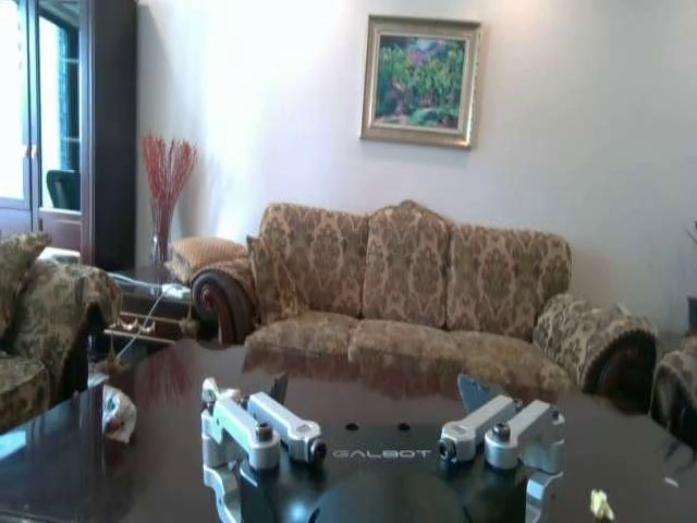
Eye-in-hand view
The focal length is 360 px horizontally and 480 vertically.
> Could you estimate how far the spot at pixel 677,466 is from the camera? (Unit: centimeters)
90.1 cm
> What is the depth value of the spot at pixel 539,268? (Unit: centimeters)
220.1 cm
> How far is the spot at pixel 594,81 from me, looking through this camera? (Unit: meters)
2.411 m
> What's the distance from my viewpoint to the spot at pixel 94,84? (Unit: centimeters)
240.2 cm
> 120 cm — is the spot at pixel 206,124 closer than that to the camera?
Nope
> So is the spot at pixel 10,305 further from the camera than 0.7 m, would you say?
Yep
